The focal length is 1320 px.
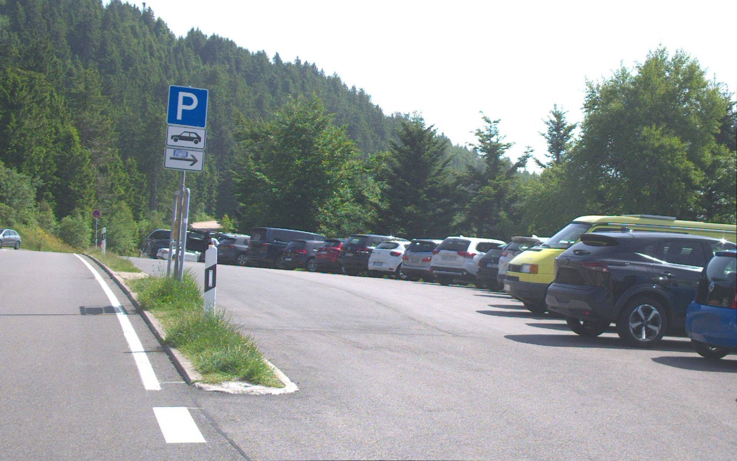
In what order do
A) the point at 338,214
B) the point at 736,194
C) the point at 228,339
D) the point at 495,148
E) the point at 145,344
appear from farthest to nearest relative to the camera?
the point at 338,214
the point at 495,148
the point at 736,194
the point at 145,344
the point at 228,339

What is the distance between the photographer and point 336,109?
2827 inches

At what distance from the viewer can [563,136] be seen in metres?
62.8

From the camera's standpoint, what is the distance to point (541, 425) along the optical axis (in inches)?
404

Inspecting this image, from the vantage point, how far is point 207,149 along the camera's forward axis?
65.0ft

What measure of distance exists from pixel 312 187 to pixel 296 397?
5977 centimetres

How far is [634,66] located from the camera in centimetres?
4667

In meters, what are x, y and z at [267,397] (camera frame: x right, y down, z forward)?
(-0.81, 1.41, 10.86)

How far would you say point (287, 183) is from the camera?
7196 cm

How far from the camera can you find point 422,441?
9.19 meters

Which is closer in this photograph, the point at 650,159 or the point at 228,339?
the point at 228,339

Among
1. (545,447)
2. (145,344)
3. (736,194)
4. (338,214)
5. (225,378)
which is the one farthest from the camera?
(338,214)

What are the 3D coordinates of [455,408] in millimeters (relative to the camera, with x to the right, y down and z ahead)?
(748, 1519, 10995)

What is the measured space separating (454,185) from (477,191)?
1991 millimetres

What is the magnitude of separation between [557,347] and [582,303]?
1.02 meters

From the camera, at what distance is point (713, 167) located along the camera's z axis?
4561 cm

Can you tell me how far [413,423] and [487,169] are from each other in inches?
2147

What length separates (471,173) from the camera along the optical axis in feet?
215

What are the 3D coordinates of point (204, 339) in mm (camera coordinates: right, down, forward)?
(-1688, 1176, 13780)

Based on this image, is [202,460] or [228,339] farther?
[228,339]

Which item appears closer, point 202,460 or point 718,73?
point 202,460

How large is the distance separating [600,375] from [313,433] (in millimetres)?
5705

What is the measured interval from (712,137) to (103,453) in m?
40.2
